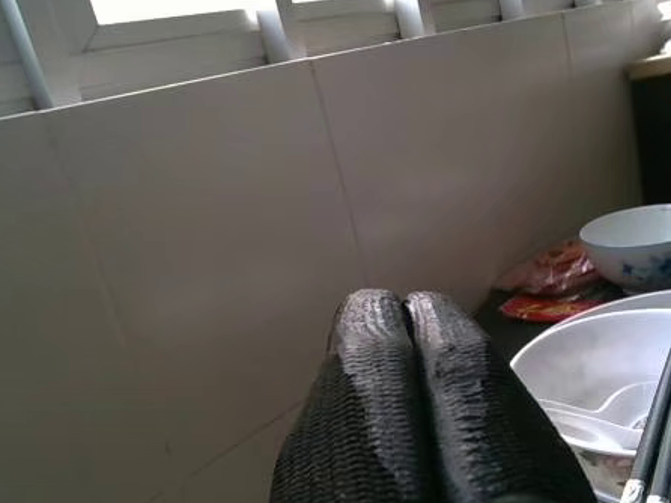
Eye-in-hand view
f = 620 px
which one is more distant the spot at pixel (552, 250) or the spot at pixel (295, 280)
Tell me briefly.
The spot at pixel (552, 250) sits farther back.
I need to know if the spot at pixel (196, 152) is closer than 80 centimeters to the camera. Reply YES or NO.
YES
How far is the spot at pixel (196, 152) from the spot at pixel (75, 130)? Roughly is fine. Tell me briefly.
Close to 7 centimeters.
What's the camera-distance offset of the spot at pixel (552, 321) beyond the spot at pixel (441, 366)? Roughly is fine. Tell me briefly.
Something like 41 centimeters.
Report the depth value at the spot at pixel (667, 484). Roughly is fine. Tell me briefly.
It's roughly 20 centimeters from the lens.
